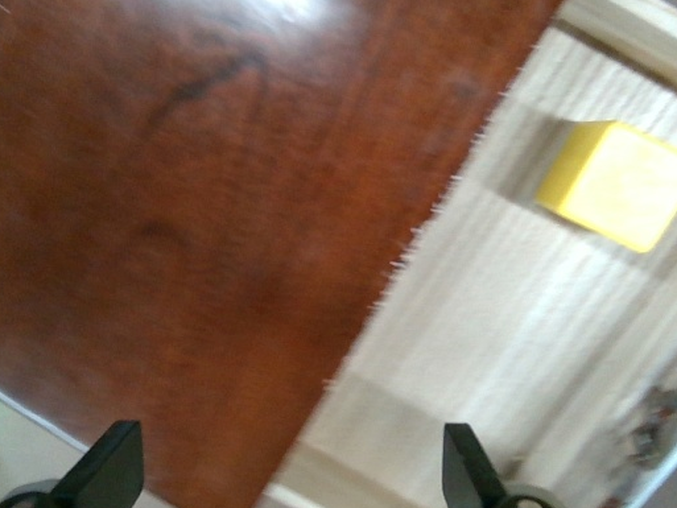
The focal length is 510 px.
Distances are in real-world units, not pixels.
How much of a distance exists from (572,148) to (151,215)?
0.22m

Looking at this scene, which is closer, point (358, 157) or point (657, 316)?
point (358, 157)

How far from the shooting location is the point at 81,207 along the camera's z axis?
0.804 feet

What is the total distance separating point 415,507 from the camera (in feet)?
1.15

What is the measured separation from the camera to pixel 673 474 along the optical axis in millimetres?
334

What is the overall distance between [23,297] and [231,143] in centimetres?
14.2

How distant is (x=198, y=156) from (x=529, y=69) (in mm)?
185

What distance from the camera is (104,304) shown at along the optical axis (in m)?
0.25

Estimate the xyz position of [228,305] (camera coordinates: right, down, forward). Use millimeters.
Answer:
(-52, 25, 243)

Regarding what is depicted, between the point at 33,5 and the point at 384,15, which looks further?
the point at 33,5

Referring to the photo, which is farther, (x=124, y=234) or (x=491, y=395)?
(x=491, y=395)

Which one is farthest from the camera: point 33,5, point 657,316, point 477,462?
point 657,316

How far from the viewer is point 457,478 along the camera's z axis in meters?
0.14

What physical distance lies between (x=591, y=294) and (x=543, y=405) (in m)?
0.08

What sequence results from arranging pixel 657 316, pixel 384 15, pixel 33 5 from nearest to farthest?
1. pixel 384 15
2. pixel 33 5
3. pixel 657 316

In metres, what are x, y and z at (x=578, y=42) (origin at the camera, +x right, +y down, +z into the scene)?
(0.129, -0.113, 0.276)

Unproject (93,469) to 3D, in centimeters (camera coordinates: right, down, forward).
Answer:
(-5.8, 5.1, 11.9)

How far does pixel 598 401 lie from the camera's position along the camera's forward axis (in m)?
0.30

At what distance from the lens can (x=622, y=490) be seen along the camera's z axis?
0.26m

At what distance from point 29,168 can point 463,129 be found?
20.6 cm

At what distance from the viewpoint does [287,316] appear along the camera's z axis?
239 mm

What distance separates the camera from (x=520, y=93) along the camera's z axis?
0.936 feet

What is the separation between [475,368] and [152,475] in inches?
7.86
